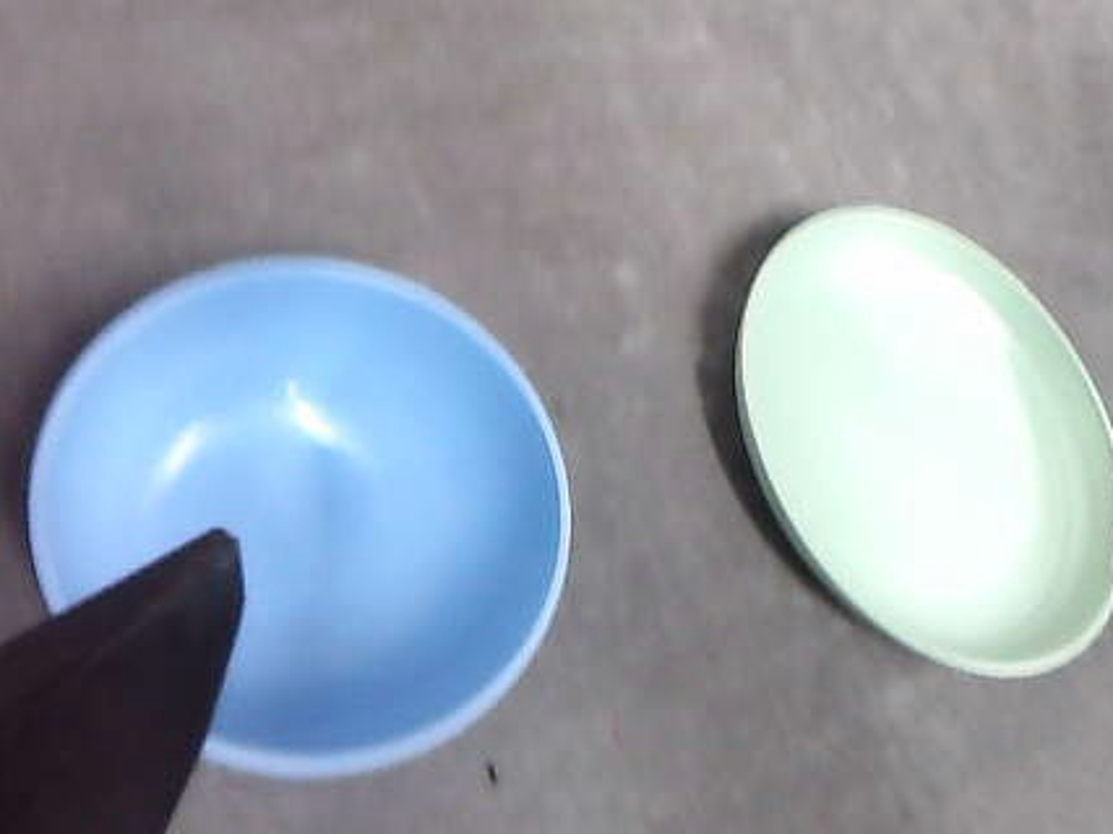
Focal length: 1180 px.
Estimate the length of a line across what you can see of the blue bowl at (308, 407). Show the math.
Real size ~ 14.1 cm
Edge pixels: (114, 323), (504, 692)
Size in the image = sqrt((504 - 114)**2 + (692 - 323)**2) = 537 px
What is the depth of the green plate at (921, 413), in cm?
46.5
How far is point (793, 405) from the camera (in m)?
0.473
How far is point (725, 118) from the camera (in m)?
0.540
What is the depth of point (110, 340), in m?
0.301
